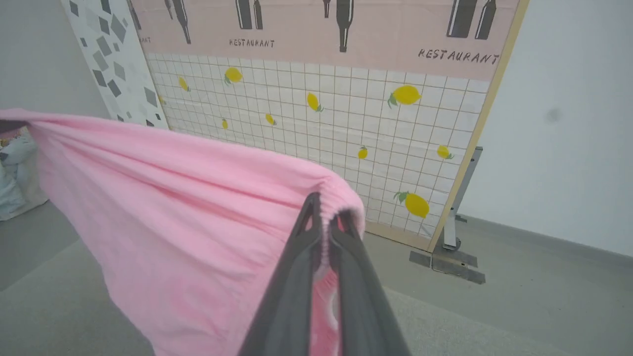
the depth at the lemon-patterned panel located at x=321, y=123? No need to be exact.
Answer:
73 centimeters.
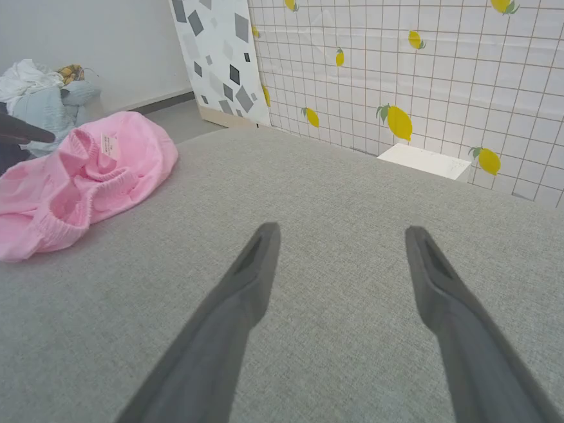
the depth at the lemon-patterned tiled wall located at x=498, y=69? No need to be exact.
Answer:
54 centimeters.
